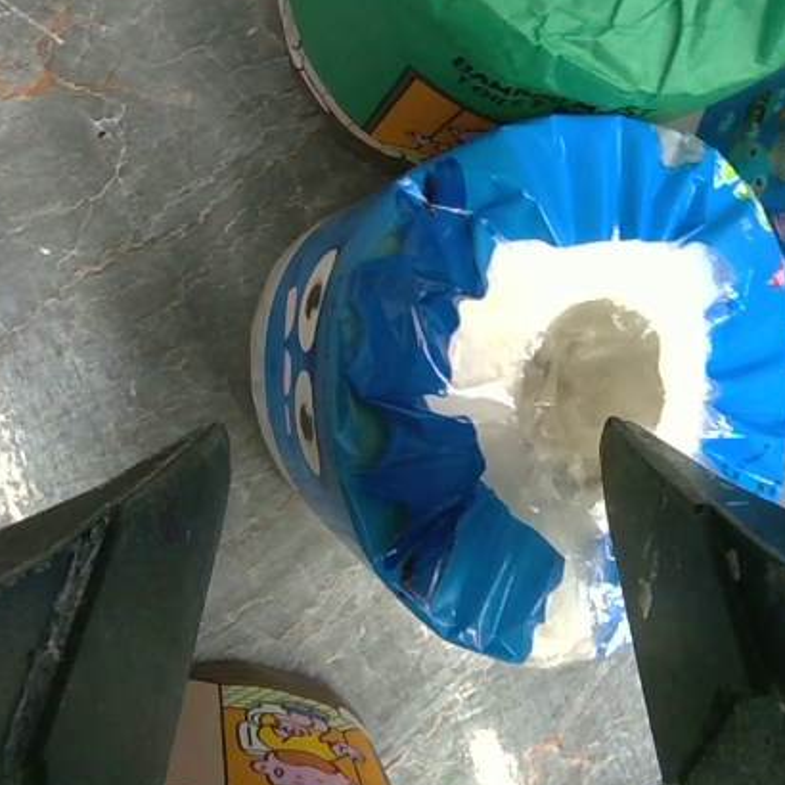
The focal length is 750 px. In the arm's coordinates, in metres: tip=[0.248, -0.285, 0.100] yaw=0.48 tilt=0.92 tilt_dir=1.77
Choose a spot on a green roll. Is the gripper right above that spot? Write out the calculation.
Green roll: pixel (447, 12)
Spot straight below the gripper: (414, 443)
Gap right in the image: about -0.001 m
Gap up in the image: about 0.076 m
Image right, in the arm's axes = (cos(yaw), sin(yaw)) = (cos(0.48), sin(0.48)) = (0.887, 0.462)
Image up, in the arm's axes = (-sin(yaw), cos(yaw)) = (-0.462, 0.887)
Move = gap right * image right + gap up * image up = -0.001 * (0.887, 0.462) + 0.076 * (-0.462, 0.887) = (-0.036, 0.067) m
Target = tip + move = (0.248, -0.285) + (-0.036, 0.067) = (0.212, -0.218) m
Distance to move = sqrt((-0.036)^2 + 0.067^2) = 0.076 m
Lined up (within 0.02 m)? 0.076 >= 0.02, so no
